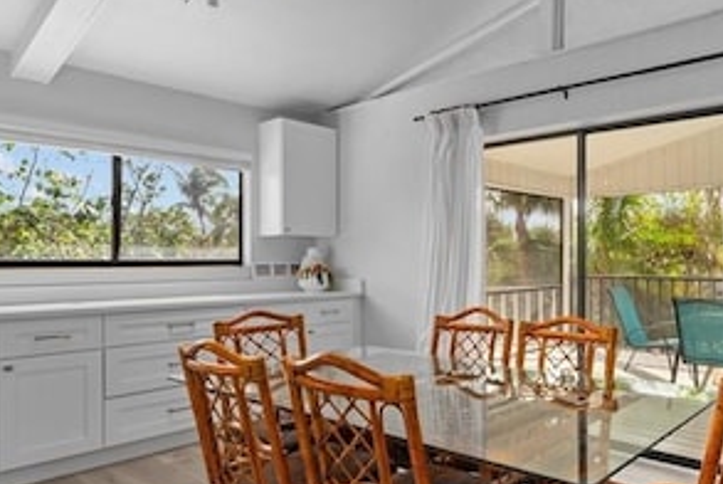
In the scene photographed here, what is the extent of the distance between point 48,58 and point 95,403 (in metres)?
1.91

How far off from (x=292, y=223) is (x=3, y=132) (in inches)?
69.5

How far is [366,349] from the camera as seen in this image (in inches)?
188

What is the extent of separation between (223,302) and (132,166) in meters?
1.21

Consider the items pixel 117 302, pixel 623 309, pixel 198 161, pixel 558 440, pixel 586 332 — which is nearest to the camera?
pixel 558 440

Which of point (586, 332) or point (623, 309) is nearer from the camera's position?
point (586, 332)

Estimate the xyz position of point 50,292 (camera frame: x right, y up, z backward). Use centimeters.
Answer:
(-180, -32, -412)

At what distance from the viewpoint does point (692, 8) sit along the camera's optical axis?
2.84 meters

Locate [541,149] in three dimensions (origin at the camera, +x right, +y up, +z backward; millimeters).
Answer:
(1210, 608, -3775)

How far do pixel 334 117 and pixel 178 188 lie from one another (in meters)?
1.32

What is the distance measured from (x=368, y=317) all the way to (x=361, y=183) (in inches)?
41.5

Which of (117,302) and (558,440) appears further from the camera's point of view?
(117,302)

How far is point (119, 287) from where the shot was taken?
4.36 metres

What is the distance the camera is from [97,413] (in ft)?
11.9

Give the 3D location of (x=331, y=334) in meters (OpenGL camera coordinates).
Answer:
(-0.16, -0.70, -4.61)

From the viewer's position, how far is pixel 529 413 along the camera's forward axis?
5.95 feet

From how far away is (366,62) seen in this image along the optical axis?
437 centimetres

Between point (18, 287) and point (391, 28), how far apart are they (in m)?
2.73

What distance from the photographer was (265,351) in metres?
3.15

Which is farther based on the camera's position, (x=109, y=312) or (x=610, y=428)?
(x=109, y=312)

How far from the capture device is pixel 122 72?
4359 millimetres

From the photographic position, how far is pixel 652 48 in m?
2.95

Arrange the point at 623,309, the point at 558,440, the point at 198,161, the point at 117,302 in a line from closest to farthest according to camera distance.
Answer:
the point at 558,440
the point at 623,309
the point at 117,302
the point at 198,161
